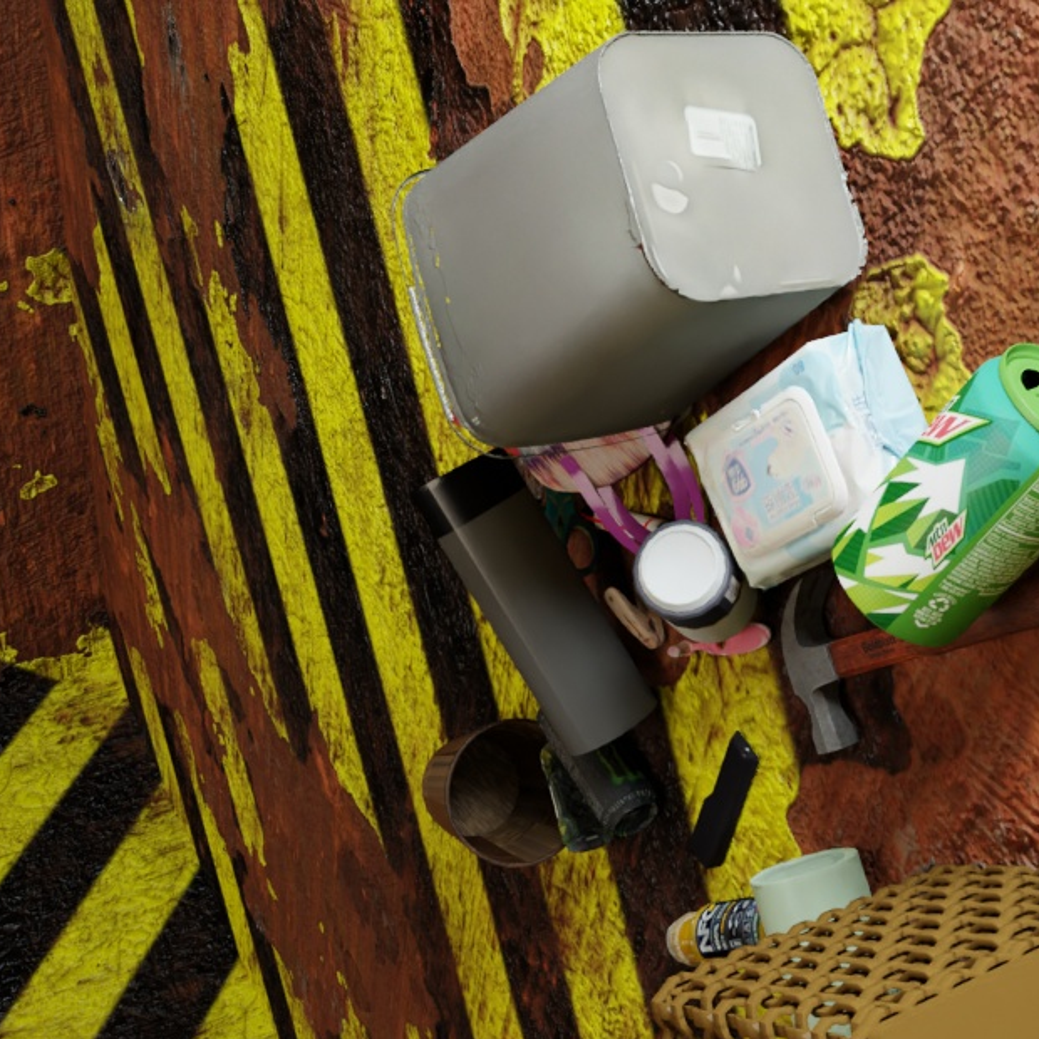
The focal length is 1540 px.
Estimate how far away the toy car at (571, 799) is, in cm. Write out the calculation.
Endpoints: (541, 751), (602, 847)
Actual size ~ 10.1 cm
Size in the image = sqrt((602 - 541)**2 + (847 - 751)**2) = 114 px
Distance from the camera = focal length * actual size / size in the image = 1540 * 10.1 / 114 = 136.4 cm
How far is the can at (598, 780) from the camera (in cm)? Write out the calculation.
Endpoints: (540, 718), (650, 821)
Actual size ~ 12.7 cm
Size in the image = sqrt((650 - 540)**2 + (821 - 718)**2) = 151 px
Distance from the camera = focal length * actual size / size in the image = 1540 * 12.7 / 151 = 129.5 cm
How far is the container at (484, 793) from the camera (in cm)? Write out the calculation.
Endpoints: (504, 719), (504, 868)
Actual size ~ 13.9 cm
Size in the image = 868 - 719 = 149 px
Distance from the camera = focal length * actual size / size in the image = 1540 * 13.9 / 149 = 143.7 cm
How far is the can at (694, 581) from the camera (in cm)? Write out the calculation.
Endpoints: (661, 525), (726, 640)
Actual size ~ 8.7 cm
Size in the image = sqrt((726 - 661)**2 + (640 - 525)**2) = 132 px
Distance from the camera = focal length * actual size / size in the image = 1540 * 8.7 / 132 = 101.5 cm
